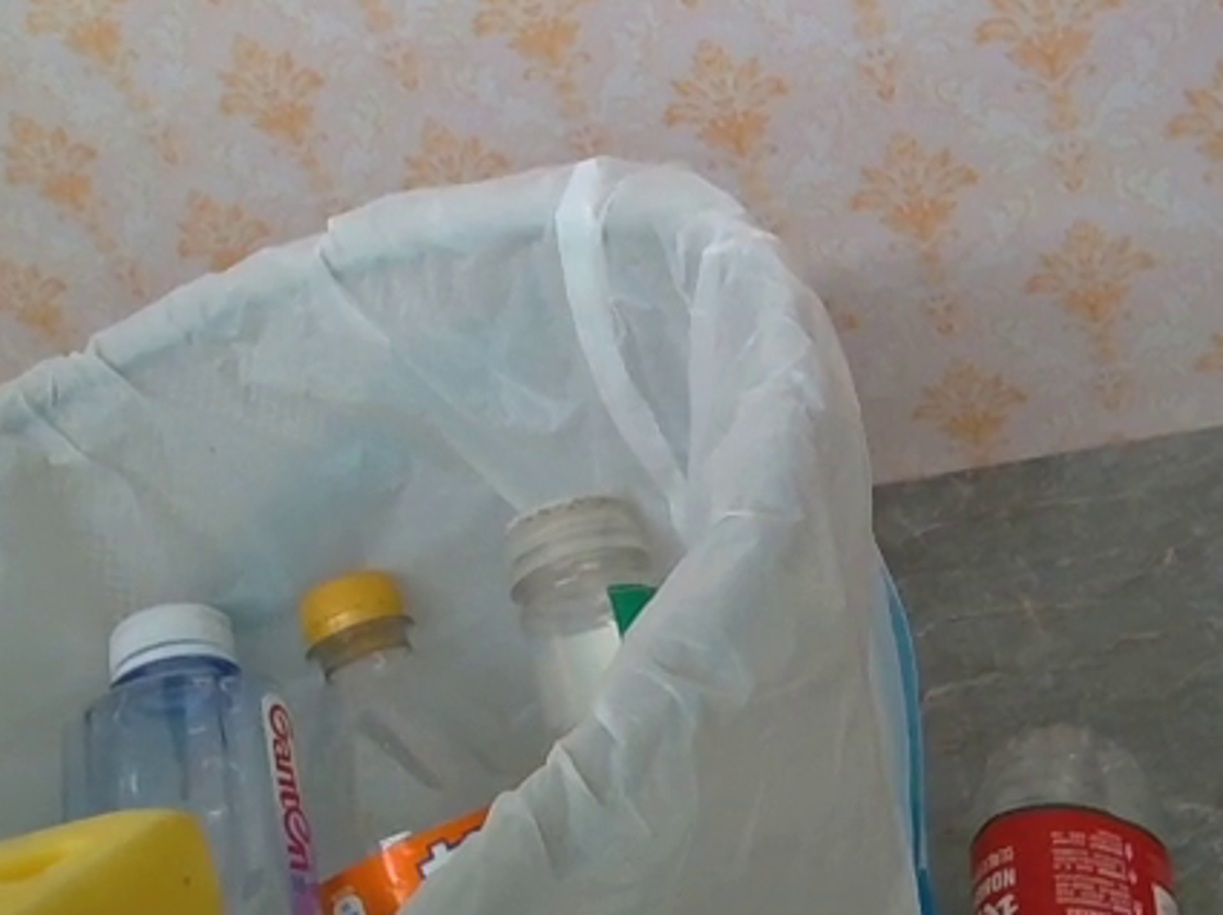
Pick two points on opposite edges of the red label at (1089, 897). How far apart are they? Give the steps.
True size ≈ 5.3 cm
Opposite edges: (974, 897), (1155, 897)
Size in pixels = 1155 − 974 = 181 px
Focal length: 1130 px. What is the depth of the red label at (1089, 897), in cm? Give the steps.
Depth = focal length × true size / size in pixels = 1130 × 5.3 / 181 = 33.1 cm
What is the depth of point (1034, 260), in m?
0.533
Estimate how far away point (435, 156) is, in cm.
54.5
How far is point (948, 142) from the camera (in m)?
0.506
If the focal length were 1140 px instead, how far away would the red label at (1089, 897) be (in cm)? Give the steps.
Depth = focal length × true size / size in pixels = 1140 × 5.3 / 181 = 33.4 cm
